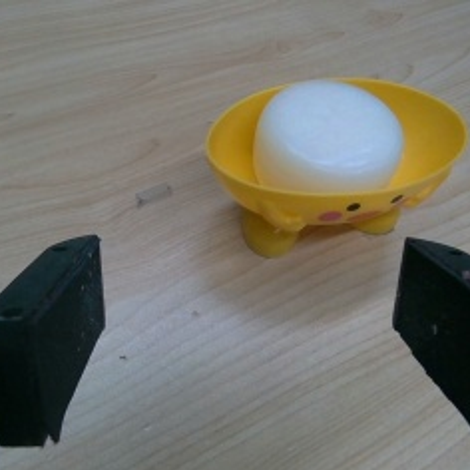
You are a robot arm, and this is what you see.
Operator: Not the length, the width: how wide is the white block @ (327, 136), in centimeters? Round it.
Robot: 6cm
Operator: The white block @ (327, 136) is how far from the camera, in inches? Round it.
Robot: 7in
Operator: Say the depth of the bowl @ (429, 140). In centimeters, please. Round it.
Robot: 21cm
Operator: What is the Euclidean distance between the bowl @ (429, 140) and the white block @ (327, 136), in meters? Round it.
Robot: 0.07m
